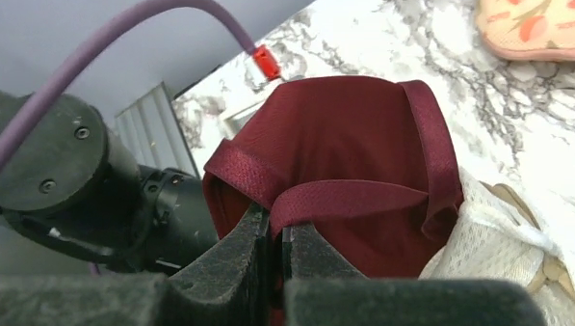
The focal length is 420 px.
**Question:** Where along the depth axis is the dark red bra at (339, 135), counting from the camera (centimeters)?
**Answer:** It's roughly 15.1 centimeters from the lens.

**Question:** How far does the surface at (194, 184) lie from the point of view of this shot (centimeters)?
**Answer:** It's about 25.8 centimeters away.

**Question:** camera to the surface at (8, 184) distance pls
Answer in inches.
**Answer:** Maybe 7.0 inches.

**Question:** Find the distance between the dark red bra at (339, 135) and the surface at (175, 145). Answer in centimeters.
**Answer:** The distance is about 45.3 centimeters.

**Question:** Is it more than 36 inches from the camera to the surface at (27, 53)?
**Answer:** no

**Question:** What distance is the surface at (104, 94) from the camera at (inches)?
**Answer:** It's 24.6 inches away.

